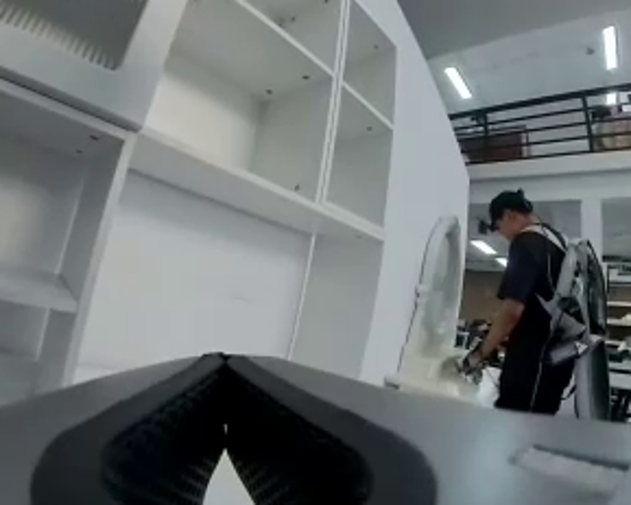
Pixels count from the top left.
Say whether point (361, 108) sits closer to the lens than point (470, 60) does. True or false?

True

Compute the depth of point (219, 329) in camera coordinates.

About 819 mm

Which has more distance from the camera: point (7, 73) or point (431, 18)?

Point (431, 18)

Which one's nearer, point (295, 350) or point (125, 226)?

Point (125, 226)

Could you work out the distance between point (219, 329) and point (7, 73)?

About 718 mm

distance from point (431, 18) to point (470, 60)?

About 886 mm

